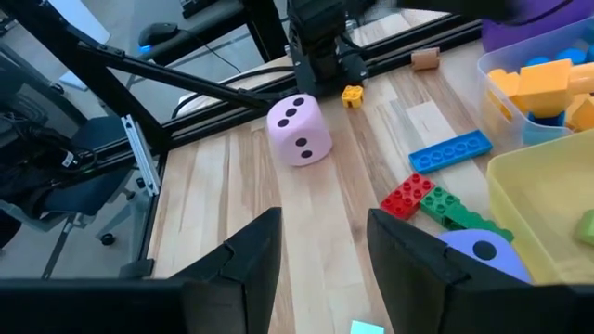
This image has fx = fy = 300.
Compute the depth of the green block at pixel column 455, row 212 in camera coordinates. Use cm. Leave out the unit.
32.5
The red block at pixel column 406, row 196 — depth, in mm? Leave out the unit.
368
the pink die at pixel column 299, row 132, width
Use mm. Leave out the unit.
84
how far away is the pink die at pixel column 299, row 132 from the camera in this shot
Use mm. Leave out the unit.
421
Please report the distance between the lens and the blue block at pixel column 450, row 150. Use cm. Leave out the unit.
39.4
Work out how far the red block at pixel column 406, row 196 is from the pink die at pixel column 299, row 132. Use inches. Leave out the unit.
6.5
